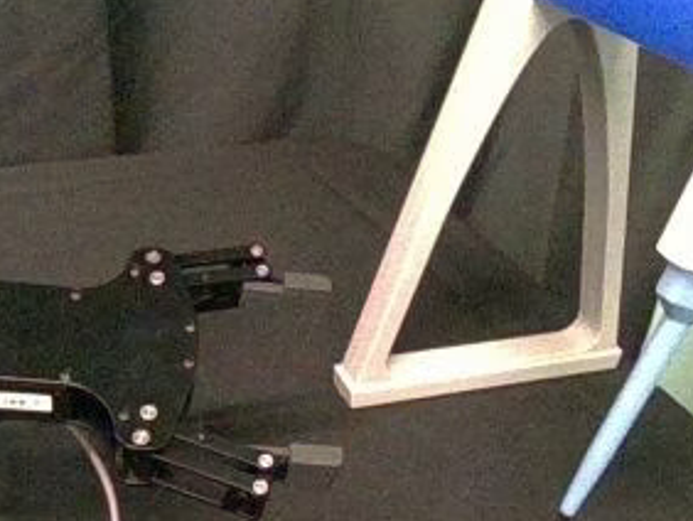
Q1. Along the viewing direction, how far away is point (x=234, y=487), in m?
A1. The depth is 0.323 m.

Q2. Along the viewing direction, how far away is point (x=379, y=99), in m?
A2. The depth is 0.823 m.

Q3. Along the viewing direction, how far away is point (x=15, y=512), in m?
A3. The depth is 0.403 m.

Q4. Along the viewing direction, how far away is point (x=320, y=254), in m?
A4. The depth is 0.650 m.

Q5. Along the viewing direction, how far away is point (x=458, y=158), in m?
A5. The depth is 0.460 m.

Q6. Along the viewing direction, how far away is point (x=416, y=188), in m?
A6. The depth is 0.477 m.

